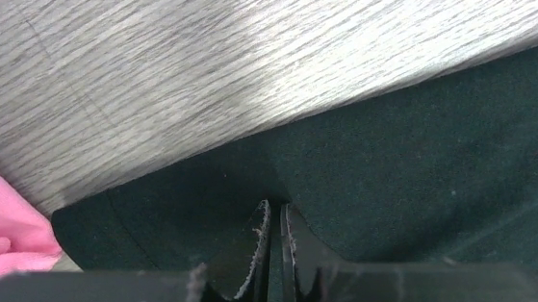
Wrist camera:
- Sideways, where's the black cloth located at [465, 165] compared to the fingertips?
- right 75 millimeters
